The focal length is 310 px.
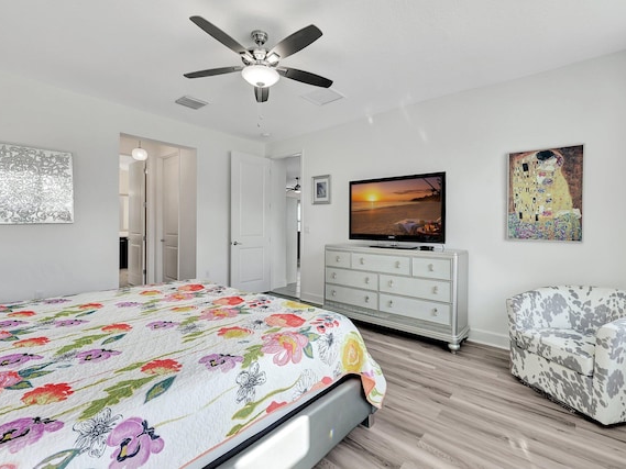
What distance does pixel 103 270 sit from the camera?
370 centimetres

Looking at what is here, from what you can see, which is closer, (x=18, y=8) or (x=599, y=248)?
(x=18, y=8)

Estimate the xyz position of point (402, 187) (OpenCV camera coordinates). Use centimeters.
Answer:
(101, -54, 354)

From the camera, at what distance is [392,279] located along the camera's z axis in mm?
3282

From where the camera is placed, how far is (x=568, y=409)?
6.63 feet

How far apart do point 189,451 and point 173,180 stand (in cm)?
491

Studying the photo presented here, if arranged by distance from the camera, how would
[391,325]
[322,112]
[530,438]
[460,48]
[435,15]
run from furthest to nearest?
[322,112]
[391,325]
[460,48]
[435,15]
[530,438]

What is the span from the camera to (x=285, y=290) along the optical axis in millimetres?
5464

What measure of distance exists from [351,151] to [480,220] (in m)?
1.85

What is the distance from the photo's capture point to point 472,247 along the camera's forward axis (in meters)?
3.21

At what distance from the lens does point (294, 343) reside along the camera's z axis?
4.83 feet

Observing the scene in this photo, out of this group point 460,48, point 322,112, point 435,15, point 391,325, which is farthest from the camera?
point 322,112

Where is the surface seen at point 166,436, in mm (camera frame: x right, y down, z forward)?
(-448, 621, 974)

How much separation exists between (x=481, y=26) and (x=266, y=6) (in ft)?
4.89

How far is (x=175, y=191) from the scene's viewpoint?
520cm

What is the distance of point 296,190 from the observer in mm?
8832

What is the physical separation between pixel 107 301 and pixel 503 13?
328cm

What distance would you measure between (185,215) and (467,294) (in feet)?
13.1

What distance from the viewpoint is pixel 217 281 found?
4.78 meters

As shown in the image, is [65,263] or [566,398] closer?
[566,398]

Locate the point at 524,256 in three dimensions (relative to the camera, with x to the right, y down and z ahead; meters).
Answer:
(1.99, 0.21, 2.91)

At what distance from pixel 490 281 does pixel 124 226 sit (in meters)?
8.41
